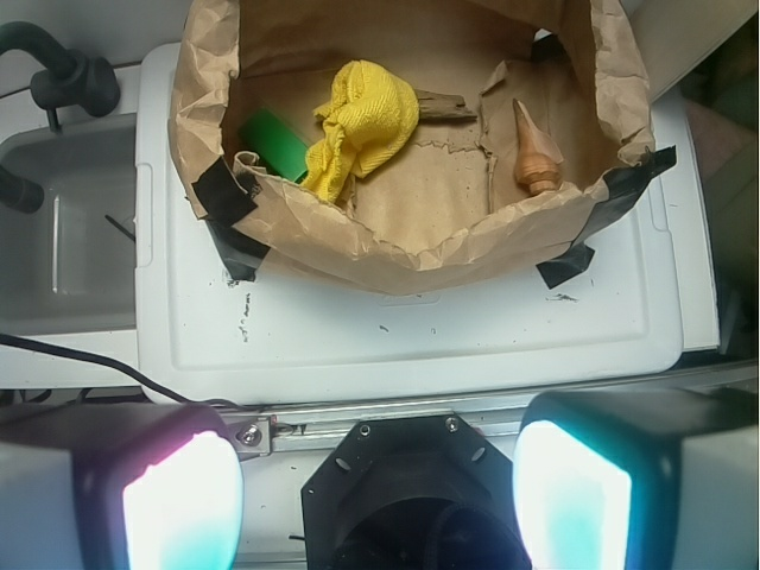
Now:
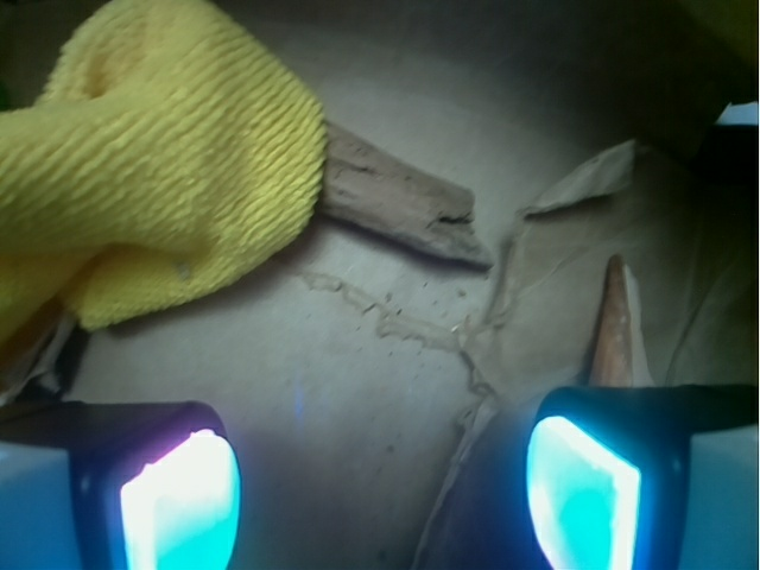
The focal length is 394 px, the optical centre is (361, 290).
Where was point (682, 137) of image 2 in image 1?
[524, 52]
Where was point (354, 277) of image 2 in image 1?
[434, 137]
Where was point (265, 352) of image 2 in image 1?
[415, 172]
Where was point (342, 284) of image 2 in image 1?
[431, 141]
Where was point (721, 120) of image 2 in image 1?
[535, 39]
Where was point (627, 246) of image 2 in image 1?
[517, 94]
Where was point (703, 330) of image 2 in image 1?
[553, 111]
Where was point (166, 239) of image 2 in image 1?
[391, 130]
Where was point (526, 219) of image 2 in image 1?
[482, 96]
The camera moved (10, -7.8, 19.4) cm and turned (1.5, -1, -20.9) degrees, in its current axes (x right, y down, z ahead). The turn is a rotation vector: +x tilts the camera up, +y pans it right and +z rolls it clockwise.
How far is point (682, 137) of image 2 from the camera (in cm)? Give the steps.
In image 1: (524, 52)
Lens distortion: too large to triangulate
Depth by eye ≈ 9.9 cm
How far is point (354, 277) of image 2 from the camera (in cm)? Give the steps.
In image 1: (434, 137)
Lens distortion: small
With the camera's turn undone = (434, 137) rotated by (-1.5, 1, 20.9) degrees = (488, 185)
Parallax in x = 488 - 354 = 134 px
Pixels from centre = 488 - 361 = 127 px
Depth = (focal length * move right - pixels from centre * move ahead) / parallax = (394 * 10 - 127 * 19.4) / 134 = (3940 - 2463.8) / 134 = 1476.2 / 134 = 11.0 cm
